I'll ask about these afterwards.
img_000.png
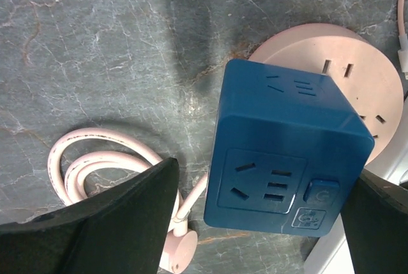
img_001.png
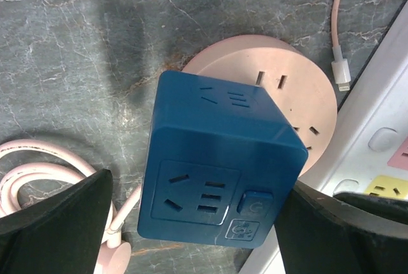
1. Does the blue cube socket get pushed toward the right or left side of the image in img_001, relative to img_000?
Left.
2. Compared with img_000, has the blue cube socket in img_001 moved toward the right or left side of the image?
Left.
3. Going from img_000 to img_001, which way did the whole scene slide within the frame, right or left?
Left.
